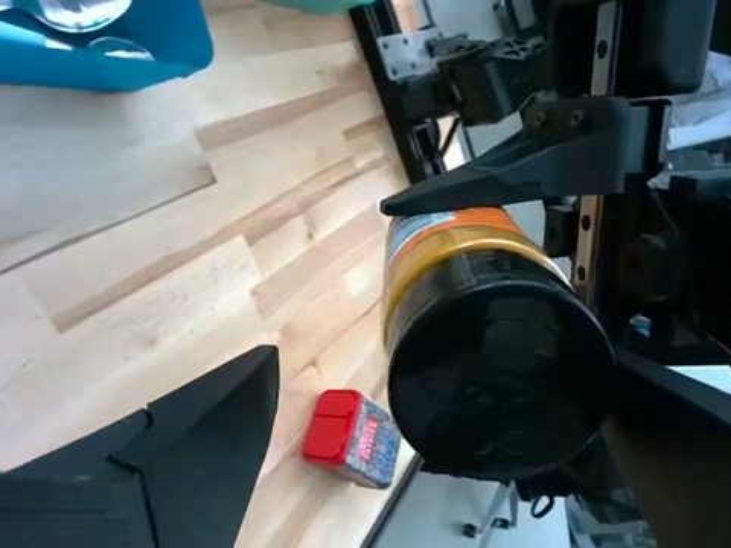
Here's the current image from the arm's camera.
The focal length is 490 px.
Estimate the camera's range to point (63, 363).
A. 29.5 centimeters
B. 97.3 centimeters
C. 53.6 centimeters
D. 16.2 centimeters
A
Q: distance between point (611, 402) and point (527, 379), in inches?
0.7 inches.
